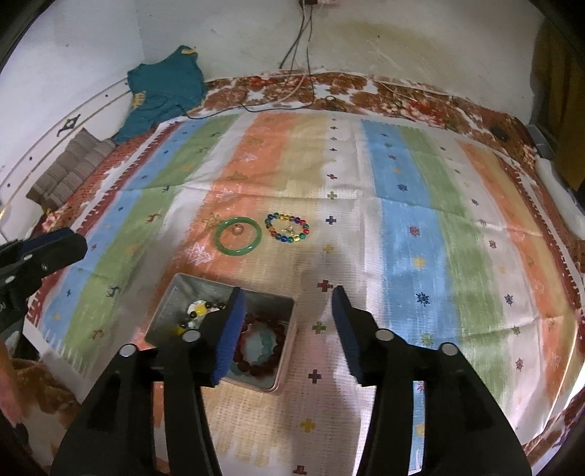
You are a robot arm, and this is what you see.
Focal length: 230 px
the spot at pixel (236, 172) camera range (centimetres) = 44.8
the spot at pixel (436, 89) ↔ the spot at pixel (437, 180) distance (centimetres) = 68.8
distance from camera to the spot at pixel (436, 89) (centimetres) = 68.6
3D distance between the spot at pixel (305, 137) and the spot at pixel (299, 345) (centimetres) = 47.6
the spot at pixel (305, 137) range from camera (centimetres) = 52.5
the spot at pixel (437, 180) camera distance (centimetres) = 41.5
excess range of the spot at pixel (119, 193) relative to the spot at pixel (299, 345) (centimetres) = 21.4
